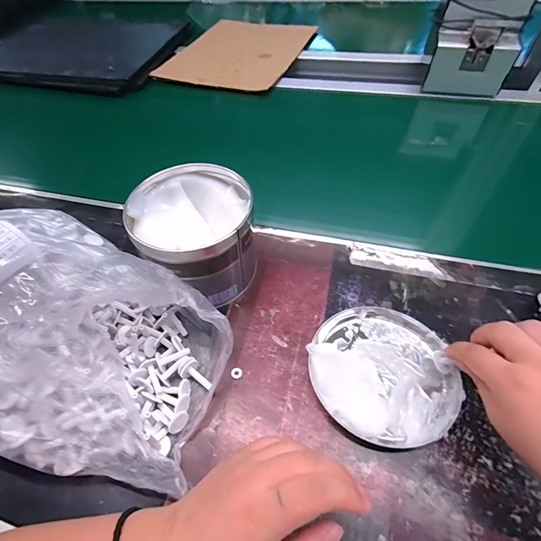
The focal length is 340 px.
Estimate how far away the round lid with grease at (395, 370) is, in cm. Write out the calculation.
Opposite edges: (309, 377), (461, 377)
Physical size: about 13.9 cm
Size in the image = 461 - 309 = 152 px
Distance from the camera = focal length * physical size / size in the image = 340 * 13.9 / 152 = 31.1 cm
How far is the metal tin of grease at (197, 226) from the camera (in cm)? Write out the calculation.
Opposite edges: (215, 164), (215, 307)
Physical size: about 15.9 cm
Size in the image = 307 - 164 = 143 px
Distance from the camera = focal length * physical size / size in the image = 340 * 15.9 / 143 = 37.8 cm
